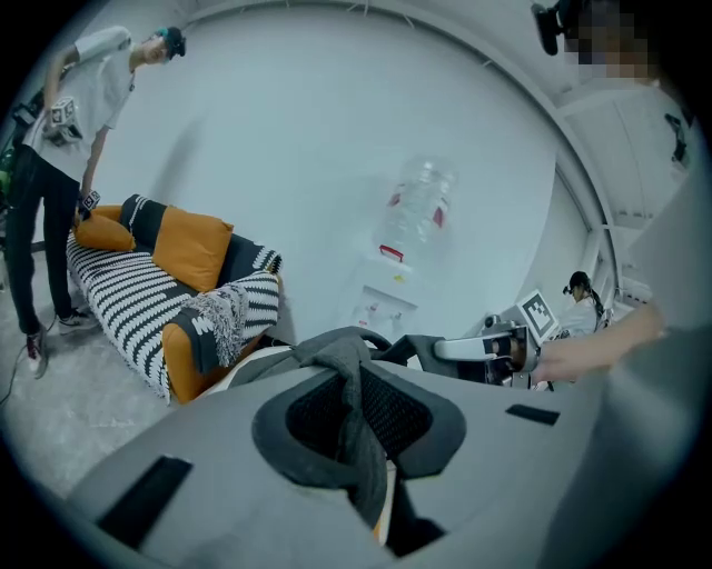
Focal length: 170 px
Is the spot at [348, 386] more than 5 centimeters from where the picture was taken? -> yep
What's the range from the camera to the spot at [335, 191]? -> 83.1 centimeters or so.
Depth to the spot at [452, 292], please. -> It's about 99.4 centimeters away.
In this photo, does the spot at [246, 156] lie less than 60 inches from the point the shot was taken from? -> yep
